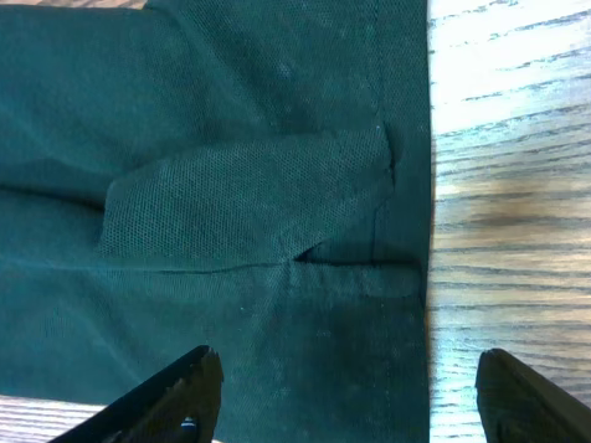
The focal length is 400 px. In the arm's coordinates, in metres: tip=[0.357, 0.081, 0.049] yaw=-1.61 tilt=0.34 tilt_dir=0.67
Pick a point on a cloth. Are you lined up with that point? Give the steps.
Cloth: pixel (193, 153)
Spot straight below the gripper: (382, 292)
Offset right in the image ≈ -0.072 m
Offset up in the image ≈ 0.050 m
Image right, in the arm's axes = (cos(yaw), sin(yaw)) = (cos(-1.61), sin(-1.61)) = (-0.039, -0.999)
Image up, in the arm's axes = (-sin(yaw), cos(yaw)) = (0.999, -0.039)
Move = offset right × image right + offset up × image up = -0.072 × (-0.039, -0.999) + 0.050 × (0.999, -0.039) = (0.053, 0.070) m
Goal = tip + move = (0.357, 0.081) + (0.053, 0.070) = (0.410, 0.151) m
Distance to move = √(0.053² + 0.070²) = 0.088 m
Lined up (within 0.02 m)? 0.088 ≥ 0.02, so no
